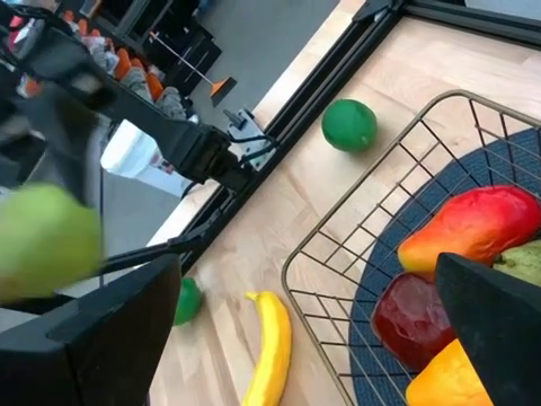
Is point <417, 292> or is point <263, 33> the farther one from the camera? Tell me briefly. Point <263, 33> sits farther back.
How far away from the viewer does point <45, 374> sit? Tell me briefly. 5.3 cm from the camera.
which is deeper point <213, 234> or point <425, 333>
Tell me briefly. Point <213, 234> is more distant.
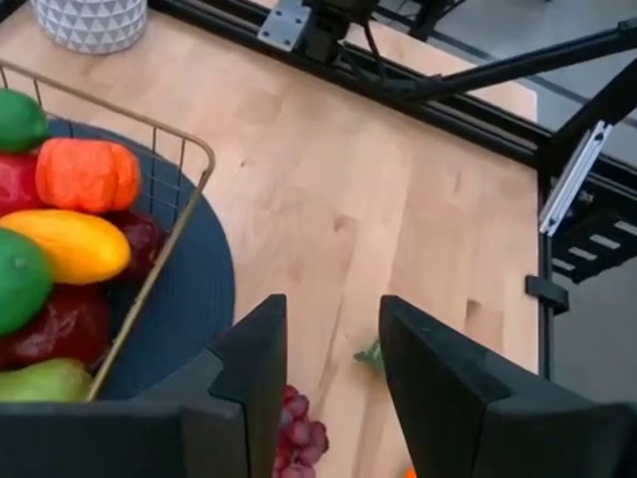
Is point <524, 202> or is point <494, 357> the farther one from the camera? Tell me briefly. Point <524, 202> sits farther back.
How far away from the viewer does point <430, 367> sit? Tell me briefly. 7.6 cm from the camera.
which is deeper point <259, 367> or point <466, 124>
Tell me briefly. Point <466, 124> is more distant.
